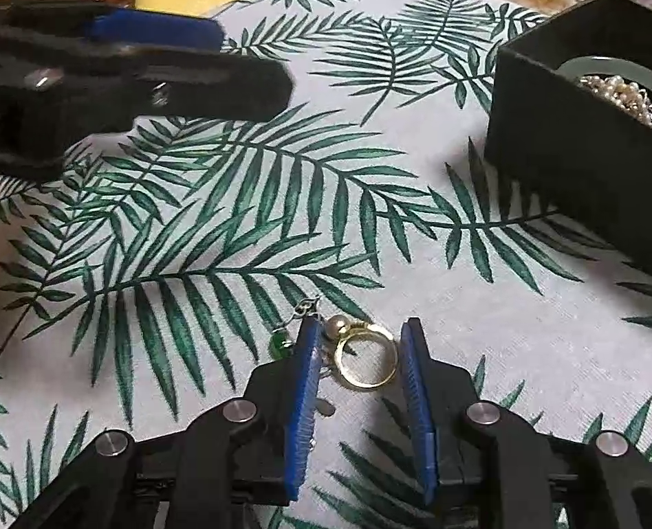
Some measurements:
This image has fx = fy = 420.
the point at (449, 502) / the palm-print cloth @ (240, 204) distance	0.142 meters.
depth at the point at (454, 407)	0.084 meters.
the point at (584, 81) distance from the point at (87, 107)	0.211 meters.
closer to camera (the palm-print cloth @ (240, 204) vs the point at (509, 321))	The point at (509, 321).
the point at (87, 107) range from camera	0.068 meters.
